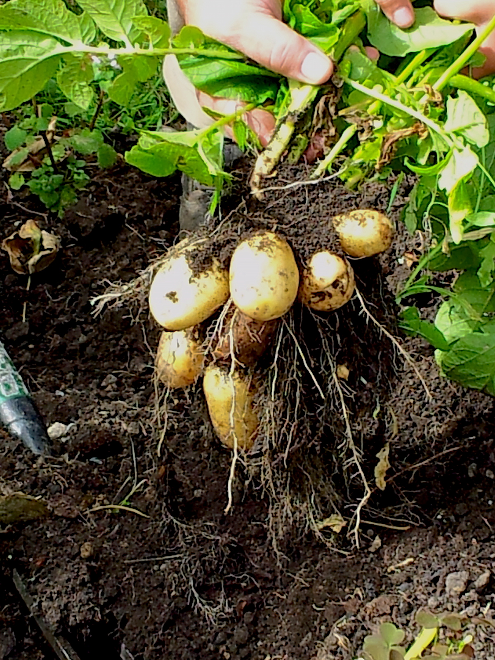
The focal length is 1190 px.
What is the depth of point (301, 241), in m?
0.85
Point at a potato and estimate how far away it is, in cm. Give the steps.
Pixel: (186, 291)
Edges: (154, 316), (220, 265)
Span in pixels = sqrt((220 - 154)^2 + (316 - 265)^2) = 83 px
Real span ≈ 6.0 cm
Distance = focal length * real span / span in pixels = 1190 * 6.0 / 83 = 86.0 cm
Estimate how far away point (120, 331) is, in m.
1.16
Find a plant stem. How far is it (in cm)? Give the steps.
Pixel: (154, 52)
Edges: (61, 48), (277, 74)
Span in pixels = sqrt((277 - 61)^2 + (74 - 48)^2) = 218 px
Real span ≈ 15.0 cm
Distance = focal length * real span / span in pixels = 1190 * 15.0 / 218 = 81.9 cm
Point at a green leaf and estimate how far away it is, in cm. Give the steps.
Pixel: (224, 71)
Edges: (173, 43), (274, 98)
Span in pixels = sqrt((274 - 173)^2 + (98 - 43)^2) = 115 px
Real span ≈ 8.2 cm
Distance = focal length * real span / span in pixels = 1190 * 8.2 / 115 = 84.9 cm
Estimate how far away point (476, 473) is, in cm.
102.2
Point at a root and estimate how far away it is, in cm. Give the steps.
Pixel: (232, 424)
Edges: (226, 513), (236, 309)
Span in pixels = sqrt((236 - 226)^2 + (513 - 309)^2) = 204 px
Real span ≈ 15.3 cm
Distance = focal length * real span / span in pixels = 1190 * 15.3 / 204 = 89.2 cm
